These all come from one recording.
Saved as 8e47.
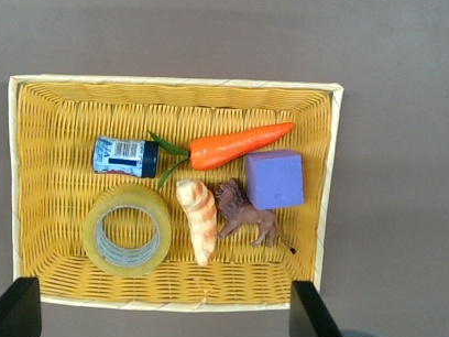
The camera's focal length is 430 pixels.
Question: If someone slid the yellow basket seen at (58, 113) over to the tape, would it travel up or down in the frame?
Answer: Down.

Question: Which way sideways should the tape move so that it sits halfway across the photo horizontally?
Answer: Right.

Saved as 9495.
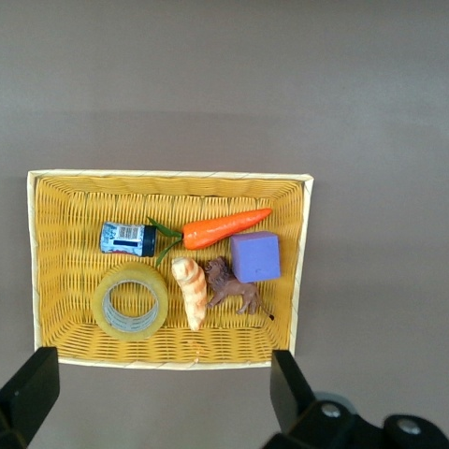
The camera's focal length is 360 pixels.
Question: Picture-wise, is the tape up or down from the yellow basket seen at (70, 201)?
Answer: Down.

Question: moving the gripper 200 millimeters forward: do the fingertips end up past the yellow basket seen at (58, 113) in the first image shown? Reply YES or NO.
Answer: NO.

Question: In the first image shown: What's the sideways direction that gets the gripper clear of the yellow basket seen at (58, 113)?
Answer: Right.

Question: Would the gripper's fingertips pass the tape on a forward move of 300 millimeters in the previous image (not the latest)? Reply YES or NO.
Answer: NO.

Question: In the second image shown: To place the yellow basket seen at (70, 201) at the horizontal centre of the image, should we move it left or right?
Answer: Right.

